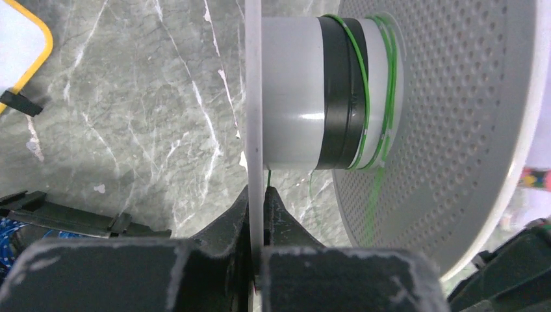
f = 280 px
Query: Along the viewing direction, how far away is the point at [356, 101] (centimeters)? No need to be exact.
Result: Estimated at 12 centimeters.
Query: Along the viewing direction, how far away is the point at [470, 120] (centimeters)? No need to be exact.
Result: Estimated at 9 centimeters.
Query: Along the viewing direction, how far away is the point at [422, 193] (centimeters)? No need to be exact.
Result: Estimated at 11 centimeters.
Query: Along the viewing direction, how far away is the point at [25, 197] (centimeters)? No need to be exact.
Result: Estimated at 28 centimeters.
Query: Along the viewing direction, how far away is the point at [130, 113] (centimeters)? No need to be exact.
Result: Estimated at 34 centimeters.
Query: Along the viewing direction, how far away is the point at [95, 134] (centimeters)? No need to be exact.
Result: Estimated at 33 centimeters.
